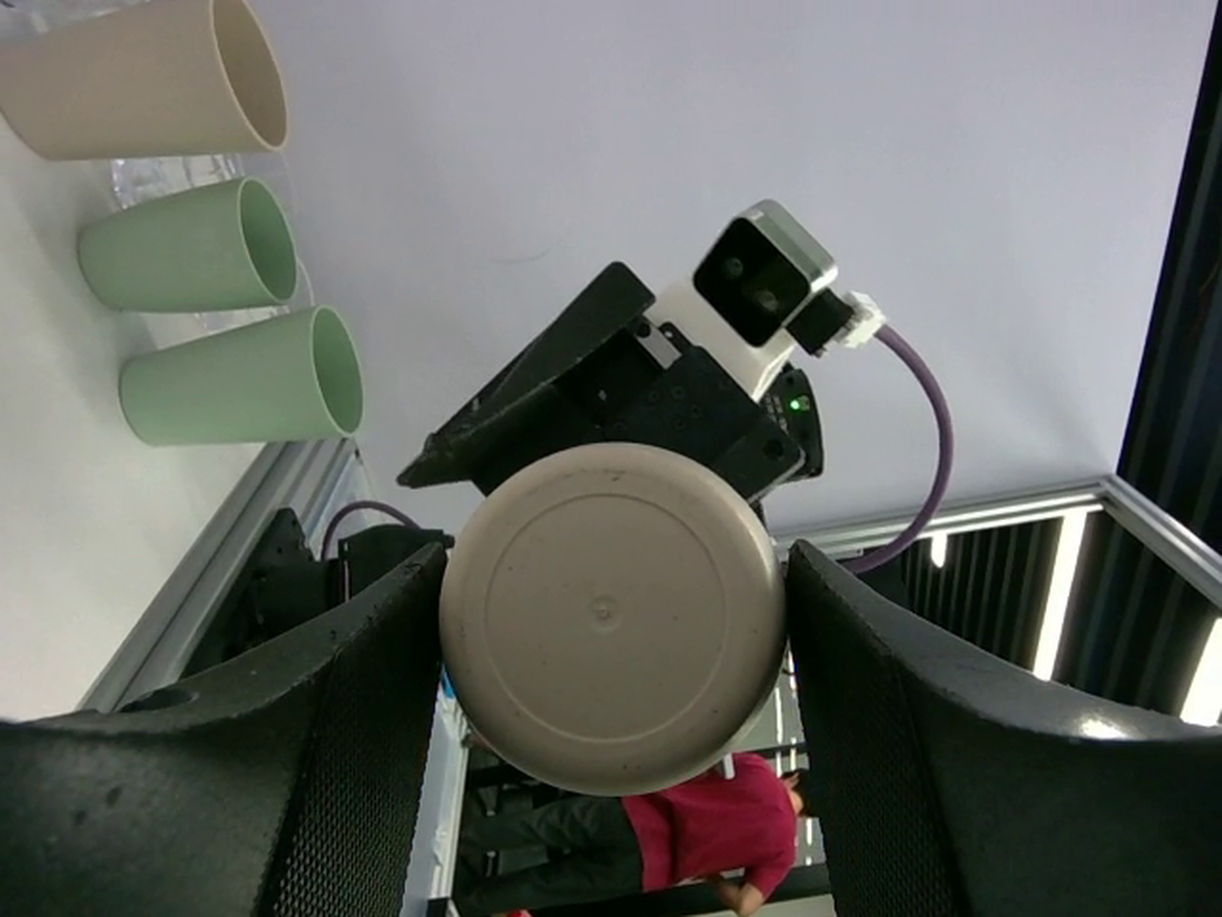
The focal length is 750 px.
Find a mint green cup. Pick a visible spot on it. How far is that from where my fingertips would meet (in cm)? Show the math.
Where the fingertips would meet: at (613, 555), depth ≈ 14.9 cm
Mint green cup: at (189, 243), depth ≈ 43.1 cm
Ahead = object depth − fingertip depth = 43.1 − 14.9 = 28.2 cm
Right of the fingertips ≈ -25.0 cm
Down from the fingertips ≈ -14.5 cm
Total distance = √(ahead² + right² + down²) = √(28.2² + (-25.0)² + (-14.5)²) = 40.4 cm
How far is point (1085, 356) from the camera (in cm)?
88.0
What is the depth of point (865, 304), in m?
0.306
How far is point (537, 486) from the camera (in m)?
0.122
